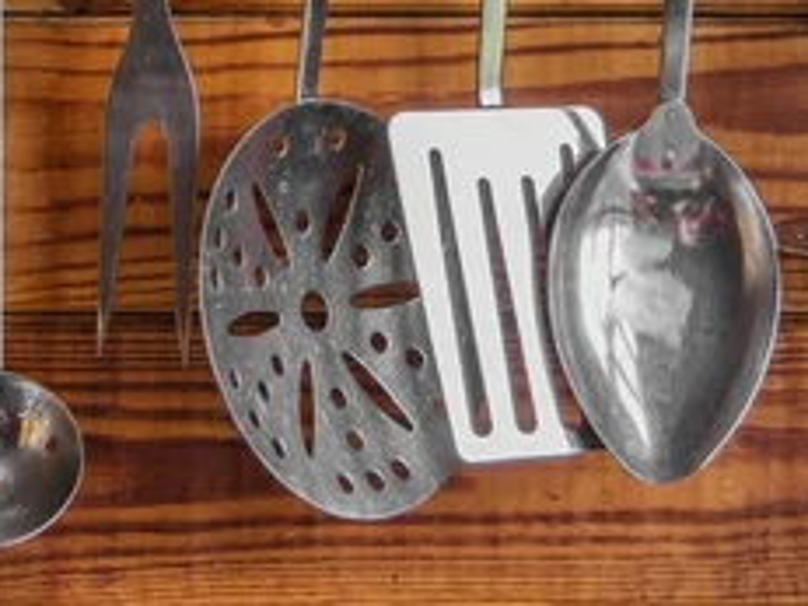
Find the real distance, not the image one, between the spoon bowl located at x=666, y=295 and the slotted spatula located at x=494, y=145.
6.3 centimetres.
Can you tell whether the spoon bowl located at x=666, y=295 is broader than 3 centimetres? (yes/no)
Yes.
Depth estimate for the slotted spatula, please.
80.8 centimetres.
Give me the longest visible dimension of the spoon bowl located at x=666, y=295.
10.4 centimetres.
